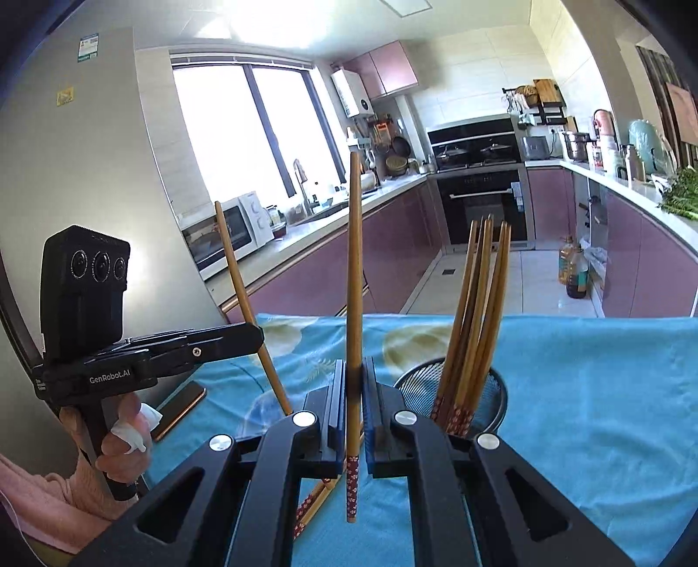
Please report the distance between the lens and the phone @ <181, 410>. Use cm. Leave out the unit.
38.7
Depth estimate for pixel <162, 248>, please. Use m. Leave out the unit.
0.499
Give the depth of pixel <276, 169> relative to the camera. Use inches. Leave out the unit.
67.0
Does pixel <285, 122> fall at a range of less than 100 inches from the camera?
Yes.
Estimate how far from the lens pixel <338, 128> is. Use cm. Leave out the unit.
206.9
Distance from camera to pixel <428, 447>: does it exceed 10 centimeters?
No.
